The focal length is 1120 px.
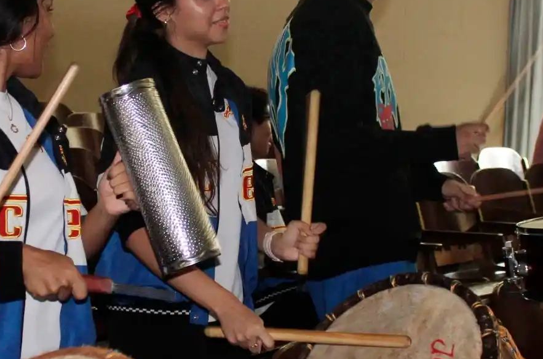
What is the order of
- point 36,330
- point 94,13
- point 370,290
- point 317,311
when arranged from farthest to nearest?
point 94,13 > point 317,311 > point 370,290 > point 36,330

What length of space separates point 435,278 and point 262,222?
50 centimetres

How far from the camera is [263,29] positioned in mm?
8088

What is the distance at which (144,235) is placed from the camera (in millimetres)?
2330

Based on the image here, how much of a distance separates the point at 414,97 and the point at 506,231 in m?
2.96

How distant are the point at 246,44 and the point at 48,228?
20.4 feet

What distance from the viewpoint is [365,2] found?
9.76 feet

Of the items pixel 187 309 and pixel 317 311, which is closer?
pixel 187 309

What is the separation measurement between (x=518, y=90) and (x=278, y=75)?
483 cm

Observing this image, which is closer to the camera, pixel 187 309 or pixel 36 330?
pixel 36 330

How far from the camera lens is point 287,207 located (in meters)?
2.92

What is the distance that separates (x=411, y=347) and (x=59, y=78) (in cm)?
691

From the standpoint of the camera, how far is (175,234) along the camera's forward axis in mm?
2043

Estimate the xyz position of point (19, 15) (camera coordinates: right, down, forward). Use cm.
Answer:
(-47, -31, 204)

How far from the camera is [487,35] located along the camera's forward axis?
7525mm

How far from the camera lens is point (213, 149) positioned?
243 cm

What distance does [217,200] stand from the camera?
7.99 feet

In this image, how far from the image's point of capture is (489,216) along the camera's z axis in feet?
17.5

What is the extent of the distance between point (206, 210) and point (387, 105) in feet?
2.75

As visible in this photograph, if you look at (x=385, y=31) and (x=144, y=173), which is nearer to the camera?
(x=144, y=173)

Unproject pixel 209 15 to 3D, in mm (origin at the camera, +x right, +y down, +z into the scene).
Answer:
(-140, -373, 2525)

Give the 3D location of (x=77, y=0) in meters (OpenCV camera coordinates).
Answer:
(-1.53, -1.41, 8.70)

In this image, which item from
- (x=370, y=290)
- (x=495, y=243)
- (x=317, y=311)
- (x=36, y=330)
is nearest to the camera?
(x=36, y=330)
